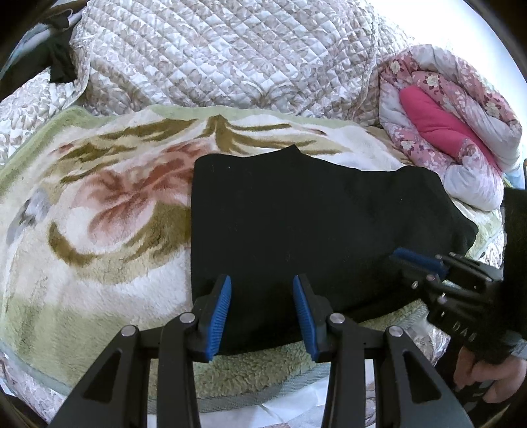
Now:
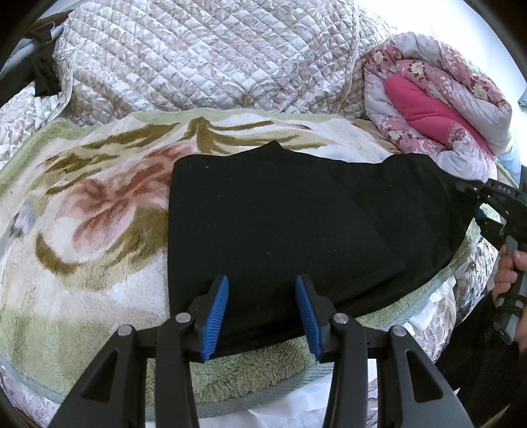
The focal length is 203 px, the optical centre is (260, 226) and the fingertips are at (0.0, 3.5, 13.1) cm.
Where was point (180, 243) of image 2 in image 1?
[203, 241]
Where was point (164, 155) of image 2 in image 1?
[183, 151]
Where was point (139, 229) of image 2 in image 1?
[160, 224]
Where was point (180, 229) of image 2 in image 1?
[205, 227]
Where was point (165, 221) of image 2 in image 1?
[187, 218]
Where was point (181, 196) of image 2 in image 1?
[203, 194]
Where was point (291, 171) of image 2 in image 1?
[309, 176]
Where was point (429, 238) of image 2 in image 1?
[434, 250]
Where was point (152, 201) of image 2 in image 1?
[173, 197]
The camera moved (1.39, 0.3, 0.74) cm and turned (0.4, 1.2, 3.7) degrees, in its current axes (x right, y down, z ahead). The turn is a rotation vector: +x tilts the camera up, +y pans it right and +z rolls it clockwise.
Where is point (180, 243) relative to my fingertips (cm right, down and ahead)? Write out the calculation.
In image 1: (203, 241)
Lens distortion: too large to triangulate
Depth by eye ~ 13.8 cm
Right of the camera ~ -5.8 cm
Down from the camera ~ 1.2 cm
From the fingertips = (right, down, depth) - fingertips = (-5.8, 1.2, 13.8) - (0.0, 3.5, 13.1) = (-5.8, -2.3, 0.7) cm
If I closed now, would that point be between the fingertips? no
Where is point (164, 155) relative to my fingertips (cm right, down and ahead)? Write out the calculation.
In image 1: (183, 151)
Lens distortion: too large to triangulate
Depth by eye ~ 24.0 cm
Right of the camera ~ -13.0 cm
Down from the camera ~ -9.7 cm
From the fingertips = (right, down, depth) - fingertips = (-13.0, -9.7, 24.0) - (0.0, 3.5, 13.1) = (-13.0, -13.2, 10.9) cm
If I closed now, would that point be between the fingertips? no
